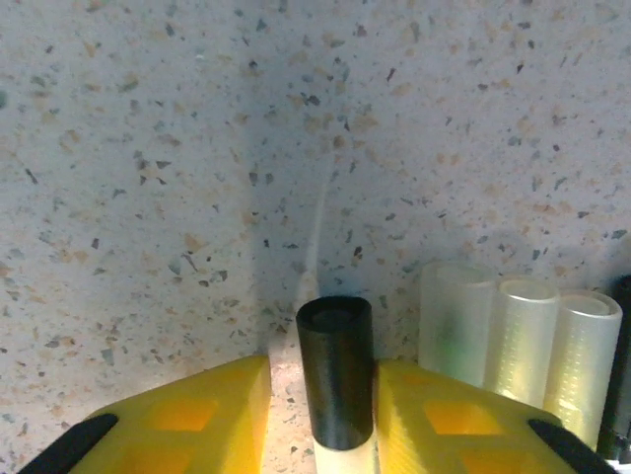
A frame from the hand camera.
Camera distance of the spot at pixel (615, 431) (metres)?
0.095 m.
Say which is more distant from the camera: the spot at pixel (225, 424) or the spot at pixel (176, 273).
The spot at pixel (176, 273).
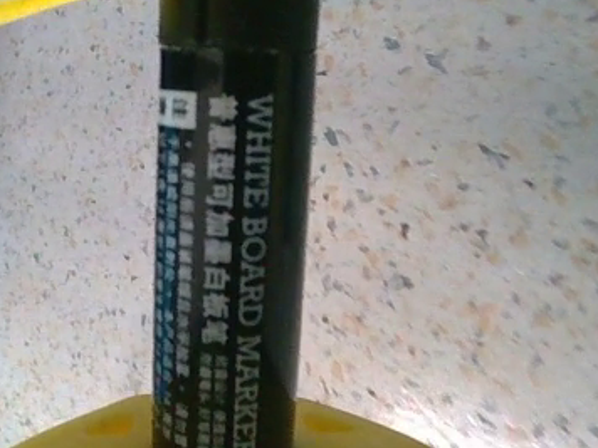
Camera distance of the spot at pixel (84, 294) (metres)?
0.241 m.
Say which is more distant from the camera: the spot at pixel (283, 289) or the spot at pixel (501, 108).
The spot at pixel (501, 108).
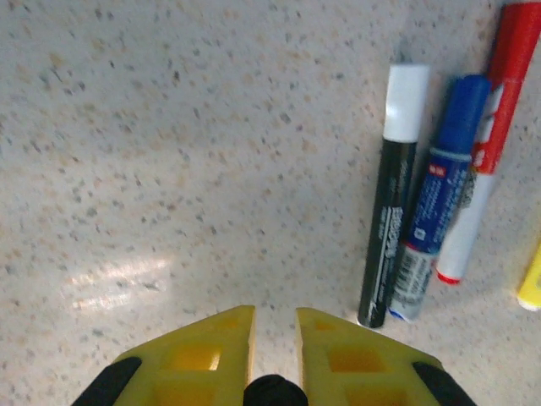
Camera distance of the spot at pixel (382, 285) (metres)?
0.171 m.
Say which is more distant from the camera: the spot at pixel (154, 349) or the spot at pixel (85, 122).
The spot at pixel (85, 122).
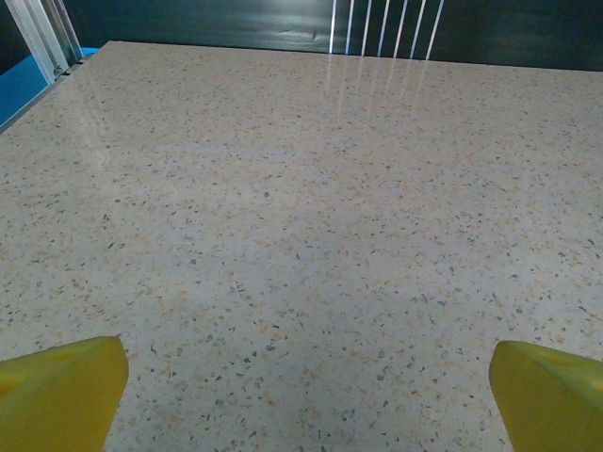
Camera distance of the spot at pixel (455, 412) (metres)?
0.160 m.
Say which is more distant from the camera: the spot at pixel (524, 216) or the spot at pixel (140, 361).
The spot at pixel (524, 216).
